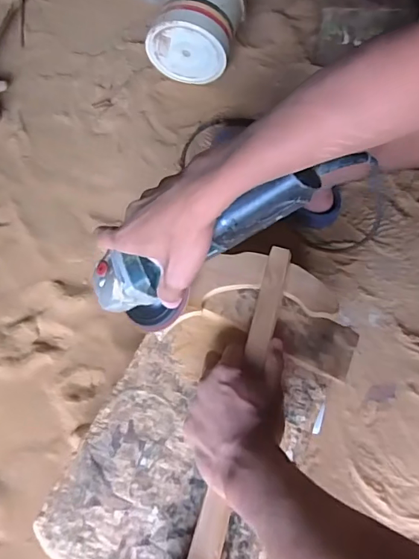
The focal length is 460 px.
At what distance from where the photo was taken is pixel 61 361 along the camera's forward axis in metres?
0.739

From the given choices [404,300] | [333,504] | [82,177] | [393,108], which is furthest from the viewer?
[82,177]

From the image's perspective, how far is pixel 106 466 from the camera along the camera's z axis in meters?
0.534

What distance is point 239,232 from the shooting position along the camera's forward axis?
429mm

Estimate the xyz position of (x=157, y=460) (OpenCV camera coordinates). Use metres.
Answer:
(-0.051, 0.167, 0.535)

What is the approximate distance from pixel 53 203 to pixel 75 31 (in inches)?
19.47

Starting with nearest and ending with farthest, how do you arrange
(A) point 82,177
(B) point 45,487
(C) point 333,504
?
(C) point 333,504, (B) point 45,487, (A) point 82,177

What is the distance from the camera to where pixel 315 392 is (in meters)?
0.552

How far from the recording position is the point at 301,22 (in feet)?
3.380

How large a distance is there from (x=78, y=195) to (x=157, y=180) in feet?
0.478

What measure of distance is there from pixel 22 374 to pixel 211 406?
14.33 inches

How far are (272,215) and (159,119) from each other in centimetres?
60.0

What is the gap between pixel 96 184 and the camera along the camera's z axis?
847 millimetres

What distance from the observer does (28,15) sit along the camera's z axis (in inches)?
39.59

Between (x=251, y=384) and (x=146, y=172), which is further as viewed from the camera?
(x=146, y=172)

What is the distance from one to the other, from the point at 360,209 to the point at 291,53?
0.457 meters

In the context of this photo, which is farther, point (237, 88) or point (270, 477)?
point (237, 88)

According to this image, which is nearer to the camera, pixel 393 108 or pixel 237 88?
pixel 393 108

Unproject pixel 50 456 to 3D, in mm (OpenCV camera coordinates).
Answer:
(-205, 209, 690)

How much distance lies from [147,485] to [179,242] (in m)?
0.264

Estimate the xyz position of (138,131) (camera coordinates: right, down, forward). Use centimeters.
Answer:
(-14.5, -31.6, 90.2)

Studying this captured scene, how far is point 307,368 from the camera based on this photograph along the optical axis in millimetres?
556

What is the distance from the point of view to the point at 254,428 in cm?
45.8
